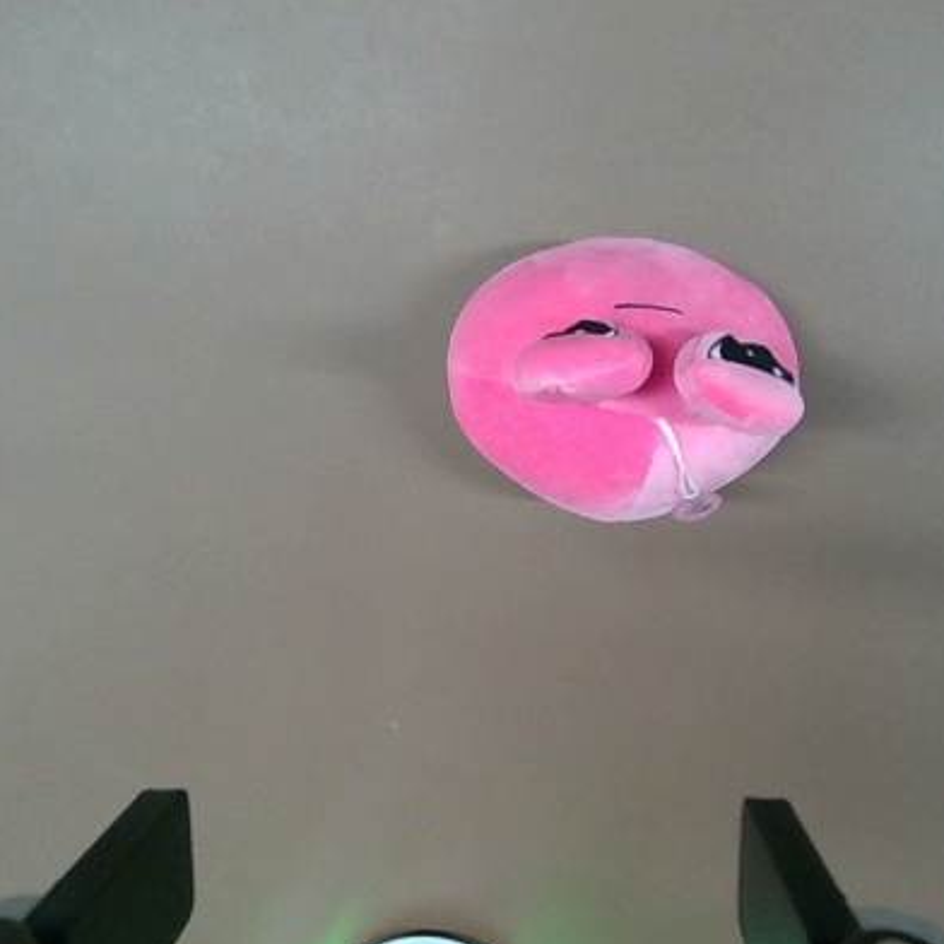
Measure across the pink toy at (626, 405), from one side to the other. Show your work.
Real size ≈ 14.7 cm
Opposite edges: (626, 239), (626, 518)
Apparent size = 518 - 239 = 279 px
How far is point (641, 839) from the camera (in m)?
0.68
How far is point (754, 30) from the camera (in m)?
0.53
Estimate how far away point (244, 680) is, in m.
0.66
